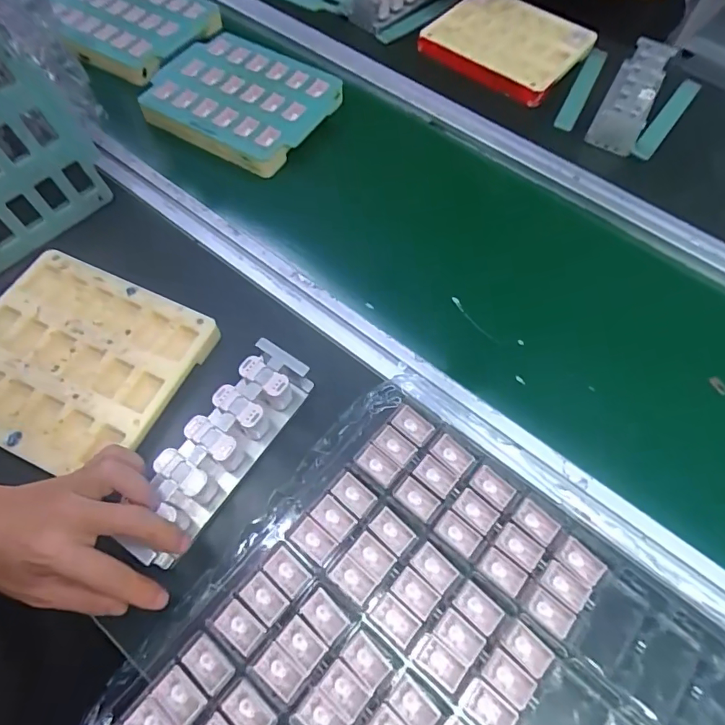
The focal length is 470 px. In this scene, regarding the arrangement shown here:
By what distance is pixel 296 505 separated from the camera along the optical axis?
381 millimetres

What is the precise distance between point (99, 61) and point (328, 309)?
53.0cm

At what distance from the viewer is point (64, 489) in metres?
0.324

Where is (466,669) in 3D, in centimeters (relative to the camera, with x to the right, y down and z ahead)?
(7.5, 22.0, 33.6)

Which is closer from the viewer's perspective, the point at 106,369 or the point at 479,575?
the point at 479,575

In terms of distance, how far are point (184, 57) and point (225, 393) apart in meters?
0.533

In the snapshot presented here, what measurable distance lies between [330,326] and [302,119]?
0.296 metres

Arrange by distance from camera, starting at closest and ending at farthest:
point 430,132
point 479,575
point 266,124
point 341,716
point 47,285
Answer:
point 341,716
point 479,575
point 47,285
point 266,124
point 430,132

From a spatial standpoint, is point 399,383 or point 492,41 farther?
point 492,41

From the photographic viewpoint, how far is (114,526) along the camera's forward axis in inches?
12.36

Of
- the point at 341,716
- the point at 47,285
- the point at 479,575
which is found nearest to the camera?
the point at 341,716

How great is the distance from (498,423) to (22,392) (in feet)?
1.404

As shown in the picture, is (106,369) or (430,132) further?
(430,132)

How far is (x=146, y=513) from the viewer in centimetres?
32.4

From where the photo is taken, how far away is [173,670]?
0.336m

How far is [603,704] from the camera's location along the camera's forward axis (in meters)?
0.342

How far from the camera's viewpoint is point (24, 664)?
0.326m

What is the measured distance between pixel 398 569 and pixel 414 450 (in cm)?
9.6

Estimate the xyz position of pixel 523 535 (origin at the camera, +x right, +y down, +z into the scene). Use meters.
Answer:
(0.131, 0.141, 0.382)

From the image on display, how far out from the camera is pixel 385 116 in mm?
670

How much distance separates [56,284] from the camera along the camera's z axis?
0.463 m

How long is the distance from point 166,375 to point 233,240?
0.179m

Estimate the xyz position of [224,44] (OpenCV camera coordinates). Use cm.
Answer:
(-19.3, -44.2, 65.4)
